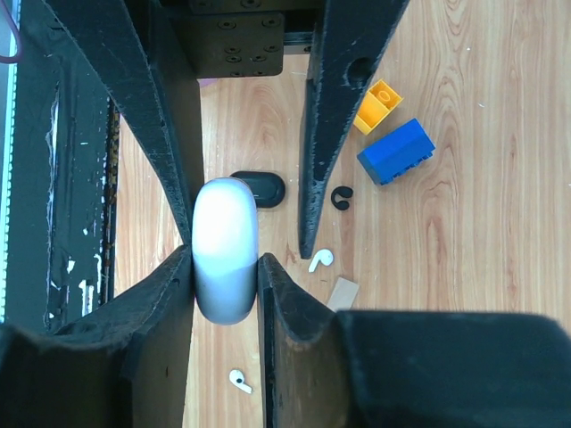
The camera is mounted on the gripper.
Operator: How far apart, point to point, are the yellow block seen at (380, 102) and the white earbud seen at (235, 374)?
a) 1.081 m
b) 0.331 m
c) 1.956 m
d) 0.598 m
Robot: b
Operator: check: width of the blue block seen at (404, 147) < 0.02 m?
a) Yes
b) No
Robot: b
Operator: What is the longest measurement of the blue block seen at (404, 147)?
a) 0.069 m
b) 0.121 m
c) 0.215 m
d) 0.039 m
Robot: a
